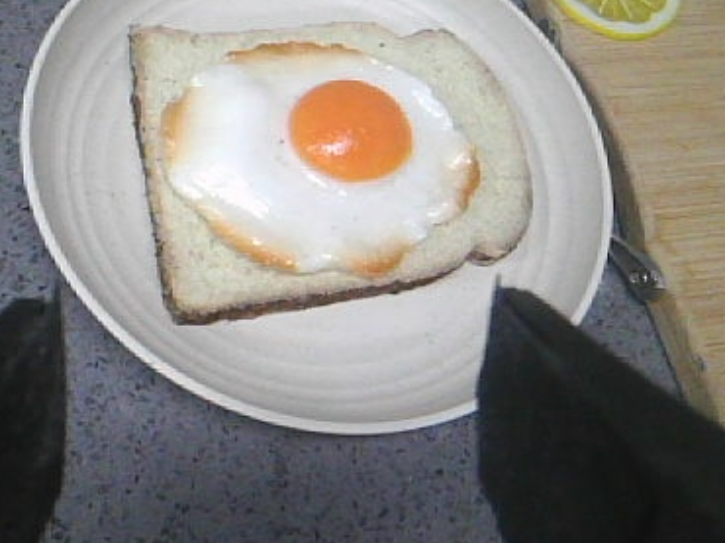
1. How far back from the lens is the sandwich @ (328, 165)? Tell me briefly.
From where the picture was taken, the sandwich @ (328, 165) is about 31.3 cm away.
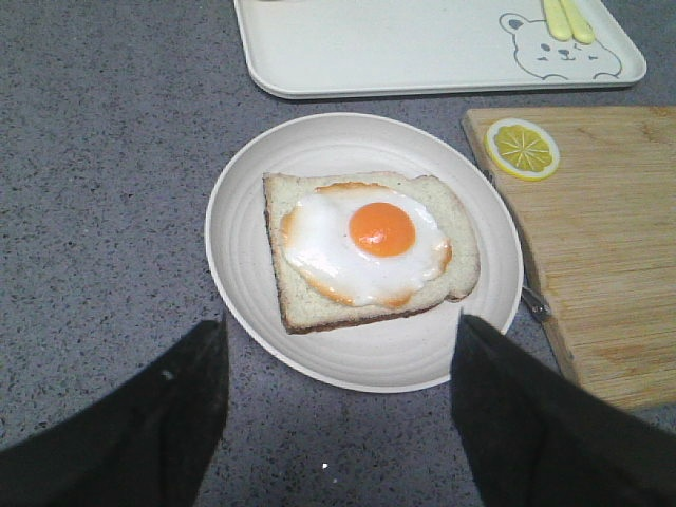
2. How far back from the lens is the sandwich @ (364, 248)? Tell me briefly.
From where the picture was taken, the sandwich @ (364, 248) is about 31.3 cm away.
